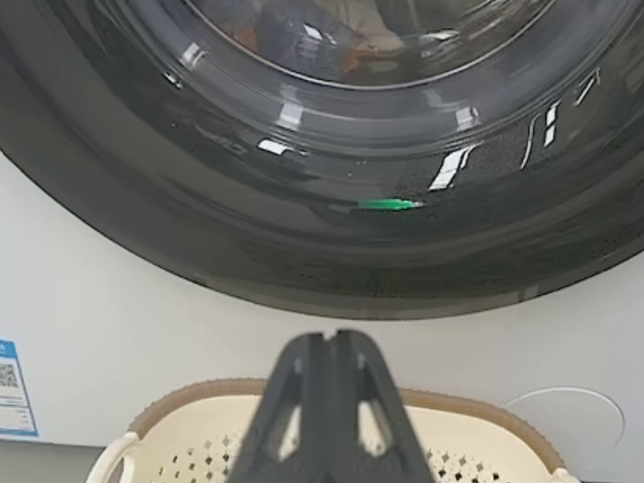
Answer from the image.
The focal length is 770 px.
* **the spot at <168, 210> distance from viewpoint:** 0.416 meters
* **viewer distance to the spot at <273, 177>:** 0.413 meters
* **farther from lens, the spot at <505, 283> or the spot at <209, 364>:** the spot at <209, 364>
* **camera-to-spot at <411, 11> distance:** 0.400 meters
